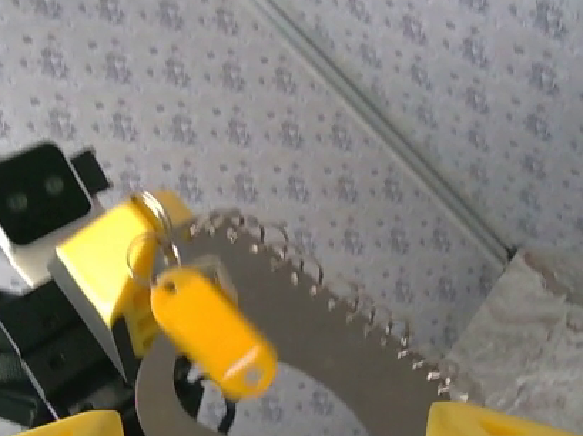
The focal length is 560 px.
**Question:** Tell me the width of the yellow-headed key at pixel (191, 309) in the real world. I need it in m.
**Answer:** 0.022

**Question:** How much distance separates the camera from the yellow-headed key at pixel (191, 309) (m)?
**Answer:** 0.177

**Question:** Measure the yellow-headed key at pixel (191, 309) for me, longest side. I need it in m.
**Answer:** 0.052

